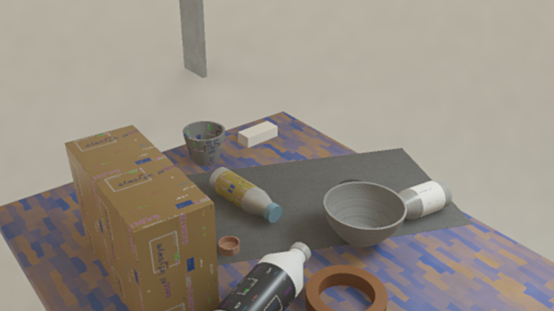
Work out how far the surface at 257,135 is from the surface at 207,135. 10.5 centimetres
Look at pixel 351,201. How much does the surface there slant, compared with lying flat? 61 degrees
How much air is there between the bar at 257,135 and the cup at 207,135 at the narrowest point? 6.1 centimetres
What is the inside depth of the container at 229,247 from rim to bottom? 1.0 centimetres
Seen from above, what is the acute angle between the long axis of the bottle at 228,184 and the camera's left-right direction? 45 degrees
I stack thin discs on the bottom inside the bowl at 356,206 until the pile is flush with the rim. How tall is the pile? 5.8 centimetres
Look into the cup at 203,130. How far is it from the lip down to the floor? 5.9 centimetres
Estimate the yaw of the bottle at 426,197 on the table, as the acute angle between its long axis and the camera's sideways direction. 30 degrees
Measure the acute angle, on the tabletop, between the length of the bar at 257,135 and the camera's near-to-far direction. 47 degrees
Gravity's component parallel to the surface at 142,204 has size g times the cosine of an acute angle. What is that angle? 90 degrees
